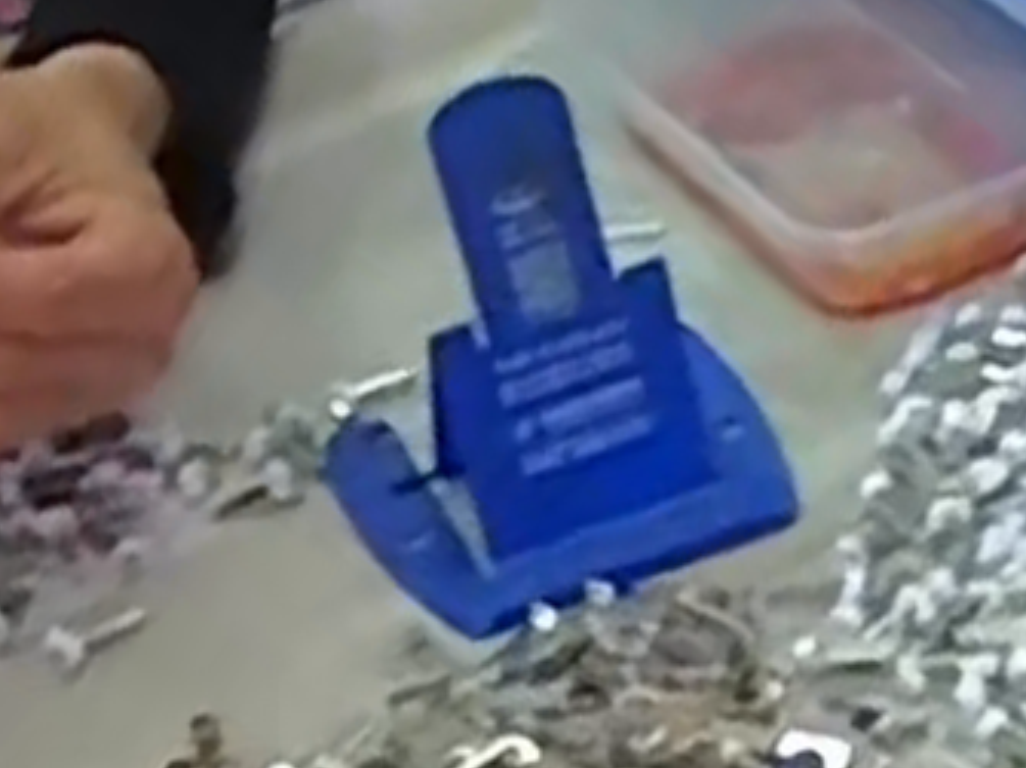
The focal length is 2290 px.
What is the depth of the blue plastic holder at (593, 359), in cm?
51.8
